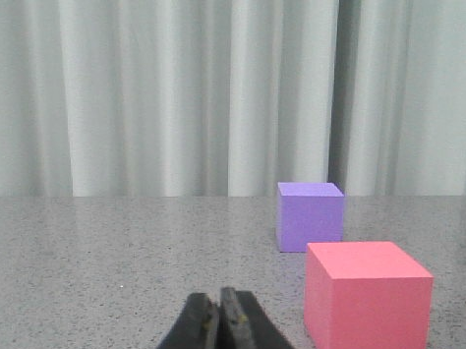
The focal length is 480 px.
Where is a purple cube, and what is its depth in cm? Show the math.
Position in the image: (310, 208)
Endpoints: (276, 216), (342, 216)
Size in the image = 342 - 276 = 66 px
Real size ~ 6.5 cm
Distance from the camera = focal length * real size / size in the image = 480 * 6.5 / 66 = 47.3 cm
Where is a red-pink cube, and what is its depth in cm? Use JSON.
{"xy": [367, 290], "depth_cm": 28.4}
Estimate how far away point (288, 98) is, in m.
0.709
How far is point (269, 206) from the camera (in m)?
0.658
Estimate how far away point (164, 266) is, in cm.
45.6
